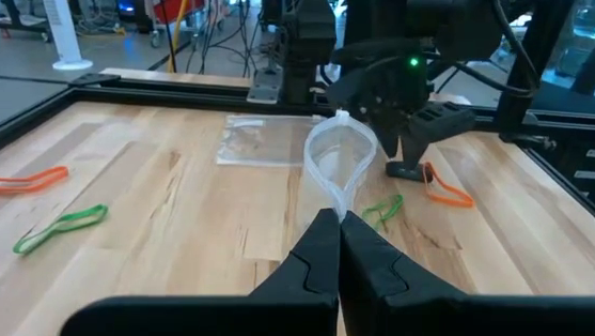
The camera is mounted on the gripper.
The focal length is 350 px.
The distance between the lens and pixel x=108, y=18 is 3742 millimeters.
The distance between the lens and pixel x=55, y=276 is 281 millimeters.
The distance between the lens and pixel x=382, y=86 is 348 millimeters.
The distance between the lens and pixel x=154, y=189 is 388 millimeters.
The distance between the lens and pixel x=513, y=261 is 328 millimeters.
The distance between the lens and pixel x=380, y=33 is 345 millimeters.
